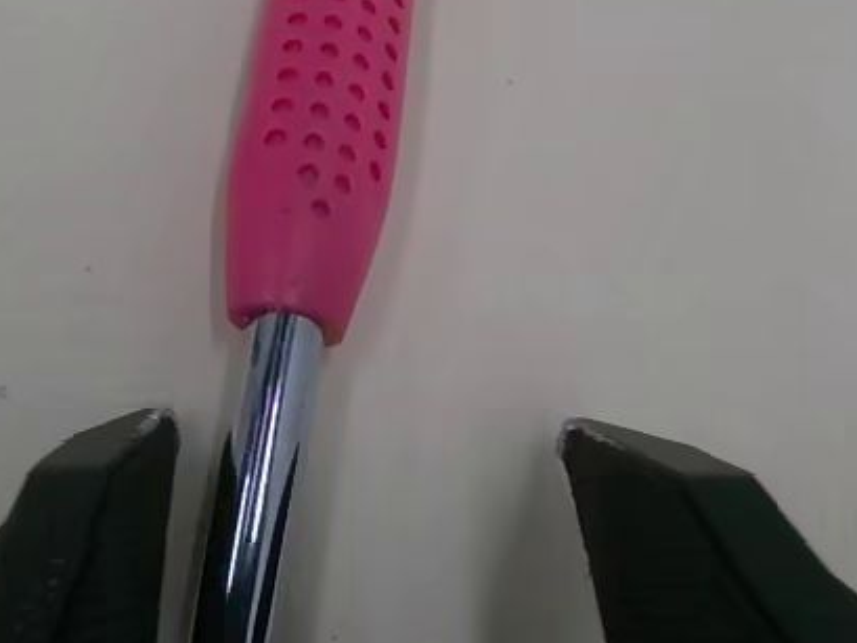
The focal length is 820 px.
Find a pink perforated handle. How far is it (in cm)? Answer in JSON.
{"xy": [315, 153], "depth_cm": 10.4}
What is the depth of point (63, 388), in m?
0.102
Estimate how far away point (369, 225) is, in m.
0.105
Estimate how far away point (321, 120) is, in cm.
10.6
